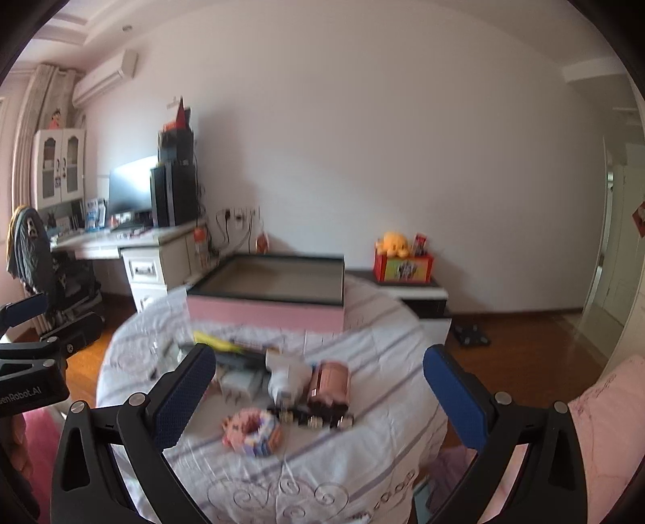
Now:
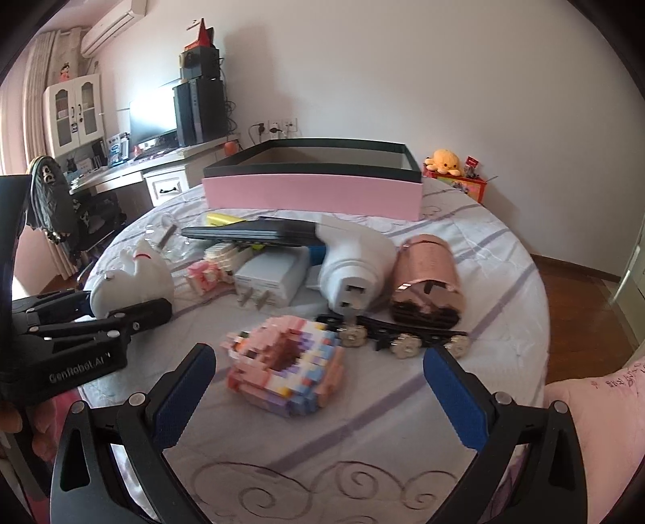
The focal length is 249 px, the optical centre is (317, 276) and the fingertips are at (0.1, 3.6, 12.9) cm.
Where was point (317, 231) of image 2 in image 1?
[266, 362]
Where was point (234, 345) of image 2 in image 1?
[225, 423]
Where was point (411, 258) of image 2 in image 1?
[319, 377]
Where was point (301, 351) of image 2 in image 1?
[259, 425]
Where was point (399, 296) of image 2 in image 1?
[311, 398]
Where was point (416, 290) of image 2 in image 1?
[321, 395]
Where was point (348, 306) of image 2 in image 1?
[283, 403]
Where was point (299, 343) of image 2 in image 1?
[258, 421]
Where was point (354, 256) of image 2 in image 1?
[285, 378]
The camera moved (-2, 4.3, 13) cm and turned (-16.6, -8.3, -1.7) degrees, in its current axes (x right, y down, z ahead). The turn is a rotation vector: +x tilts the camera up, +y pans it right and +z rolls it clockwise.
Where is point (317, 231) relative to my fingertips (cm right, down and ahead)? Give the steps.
Match in image 1: (266, 362)
Lens distortion: too large to triangulate
Depth ≈ 15.1 cm
Right of the camera = (x − centre x) × depth / focal length = (317 − 317) × 15.1 / 249 = 0.0 cm
Down from the camera = (y − centre y) × depth / focal length = (231 − 276) × 15.1 / 249 = -2.7 cm
From the fingertips = (right, down, depth) − fingertips = (0.0, -2.7, 15.1) − (0.1, 3.6, 12.9) = (-0.1, -6.3, 2.2) cm
Between the fingers? no
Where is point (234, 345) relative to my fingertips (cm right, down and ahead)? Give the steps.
Match in image 1: (225, 423)
Lens distortion: too large to triangulate
Depth ≈ 12.5 cm
Right of the camera ≈ -4.5 cm
Down from the camera ≈ 3.7 cm
From the fingertips = (right, down, depth) − fingertips = (-4.5, 3.7, 12.5) − (0.1, 3.6, 12.9) = (-4.6, 0.1, -0.4) cm
Between the fingers? maybe
